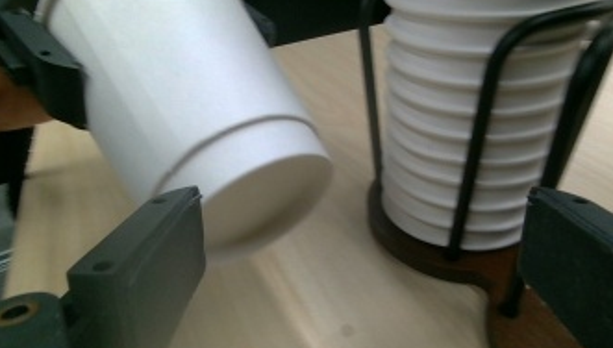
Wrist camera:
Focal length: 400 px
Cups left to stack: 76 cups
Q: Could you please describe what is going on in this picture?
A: A white paper cup is being held at a tilt, bottom end toward the camera, above a light wood-grained table. To the right, a stack of similar white cups stands in a holder with black wire bars and a brown base. Dark gripper fingers appear at the lower left and right of the view.
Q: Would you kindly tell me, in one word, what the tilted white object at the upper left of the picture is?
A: Cup
Q: How far is the cup at (191, 100) from me, looking through this camera?
A: about 12.0 cm
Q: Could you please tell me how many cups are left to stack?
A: There are 76 cups left to stack.
